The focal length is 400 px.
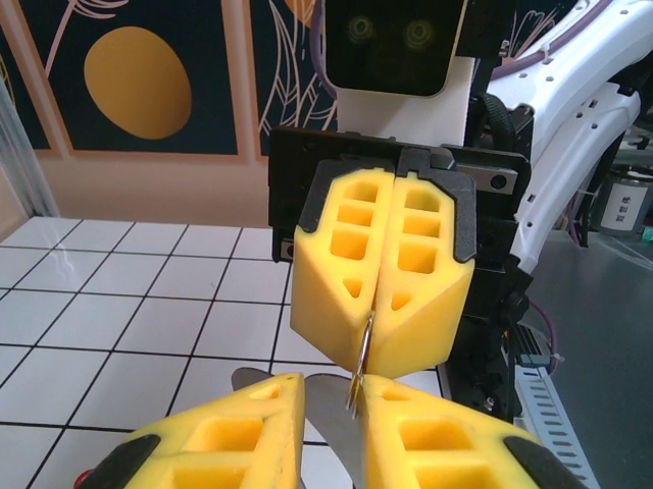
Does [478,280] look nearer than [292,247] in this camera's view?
Yes

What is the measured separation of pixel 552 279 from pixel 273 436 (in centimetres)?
66.8

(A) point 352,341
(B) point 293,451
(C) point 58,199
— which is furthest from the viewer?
(C) point 58,199

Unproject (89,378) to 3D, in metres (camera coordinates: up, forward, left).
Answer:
(-0.153, 0.464, 0.273)

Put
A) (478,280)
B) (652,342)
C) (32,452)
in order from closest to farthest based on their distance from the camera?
(478,280) < (32,452) < (652,342)

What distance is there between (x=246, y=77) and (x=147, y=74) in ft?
0.54

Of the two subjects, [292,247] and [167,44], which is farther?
[167,44]

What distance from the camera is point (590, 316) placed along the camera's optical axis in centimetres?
56.2

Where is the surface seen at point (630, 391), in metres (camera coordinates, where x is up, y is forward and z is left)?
(-0.169, 0.464, -0.355)

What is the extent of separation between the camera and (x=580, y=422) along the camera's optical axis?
1.412 ft

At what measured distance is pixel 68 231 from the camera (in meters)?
0.71

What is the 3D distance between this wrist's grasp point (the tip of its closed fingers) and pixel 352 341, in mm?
13

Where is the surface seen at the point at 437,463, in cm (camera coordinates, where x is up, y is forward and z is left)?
(-3.2, 5.9, -1.7)

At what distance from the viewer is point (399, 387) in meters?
0.08

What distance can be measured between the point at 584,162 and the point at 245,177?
0.54 metres

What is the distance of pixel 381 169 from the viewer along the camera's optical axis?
5.38 inches

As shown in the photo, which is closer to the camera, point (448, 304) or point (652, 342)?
point (448, 304)

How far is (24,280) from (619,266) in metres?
0.94

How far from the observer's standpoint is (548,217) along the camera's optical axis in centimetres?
39.9

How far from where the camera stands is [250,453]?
0.198 ft

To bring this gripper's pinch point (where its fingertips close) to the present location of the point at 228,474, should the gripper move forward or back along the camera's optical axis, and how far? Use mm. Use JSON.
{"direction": "back", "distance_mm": 34}

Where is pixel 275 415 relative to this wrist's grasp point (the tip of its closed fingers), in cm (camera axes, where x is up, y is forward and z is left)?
(0.4, -2.2, 1.0)

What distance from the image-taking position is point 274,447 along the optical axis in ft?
0.20

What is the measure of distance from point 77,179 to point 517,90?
781 millimetres

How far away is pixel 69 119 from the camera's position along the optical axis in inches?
27.86

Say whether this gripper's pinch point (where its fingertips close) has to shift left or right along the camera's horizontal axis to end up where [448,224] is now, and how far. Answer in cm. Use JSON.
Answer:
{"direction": "right", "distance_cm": 3.5}
